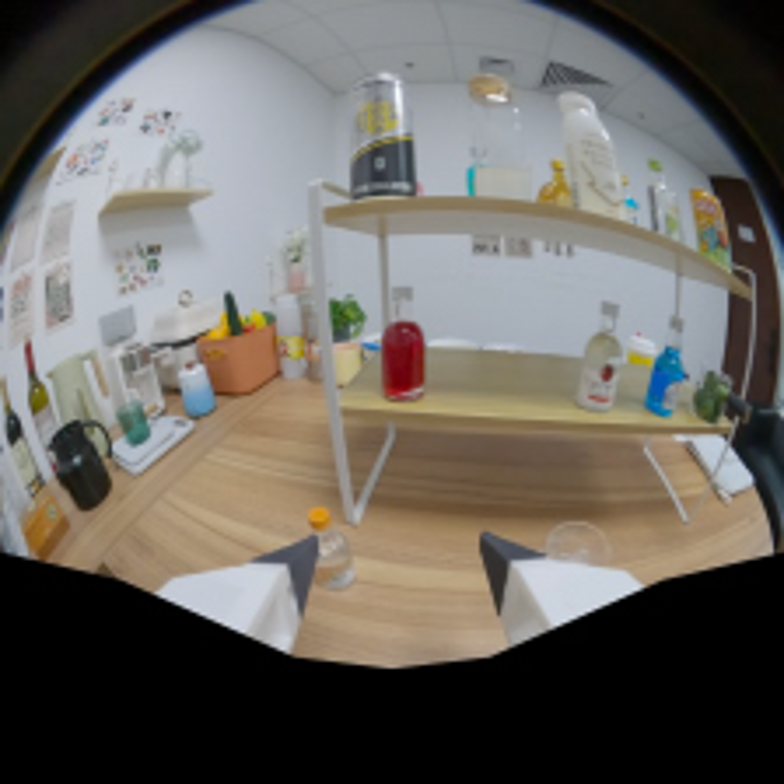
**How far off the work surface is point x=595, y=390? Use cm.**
18.2 cm.

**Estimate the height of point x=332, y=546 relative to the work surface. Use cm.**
6.6 cm.

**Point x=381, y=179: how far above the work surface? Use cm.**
34.9 cm.

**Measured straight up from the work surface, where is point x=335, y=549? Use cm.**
6.2 cm.

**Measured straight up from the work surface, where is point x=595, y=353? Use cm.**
21.4 cm.

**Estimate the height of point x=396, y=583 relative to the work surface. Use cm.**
0.0 cm.

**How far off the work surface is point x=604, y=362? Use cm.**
20.8 cm.

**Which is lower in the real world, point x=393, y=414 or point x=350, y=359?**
Point x=350, y=359.

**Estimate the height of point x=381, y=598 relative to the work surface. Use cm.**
0.0 cm.

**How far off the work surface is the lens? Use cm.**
28.0 cm.

